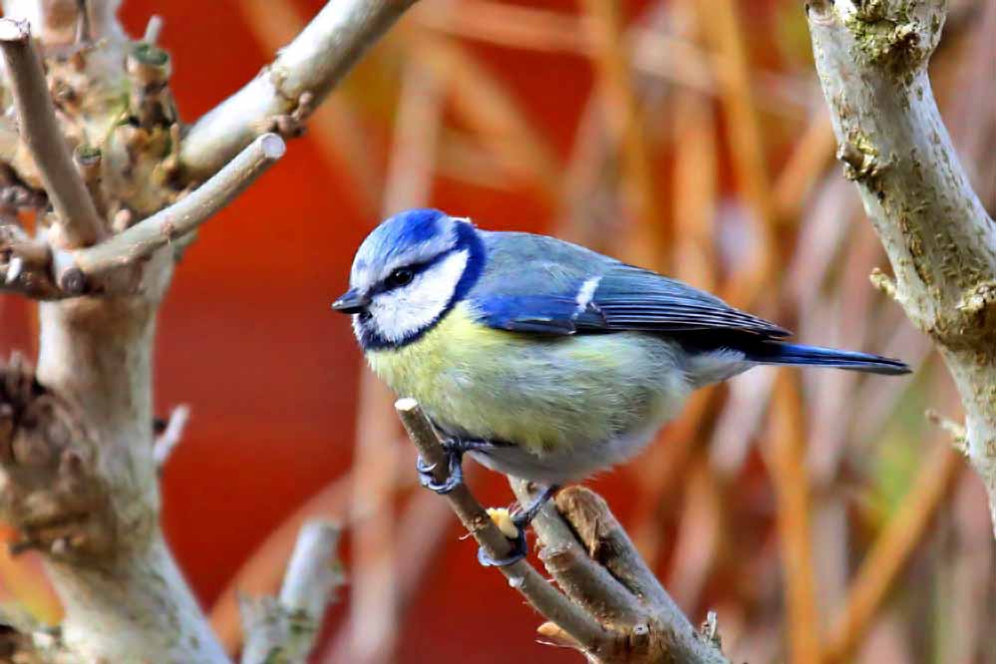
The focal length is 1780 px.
- The bird at (547, 348) length?
- 11 cm
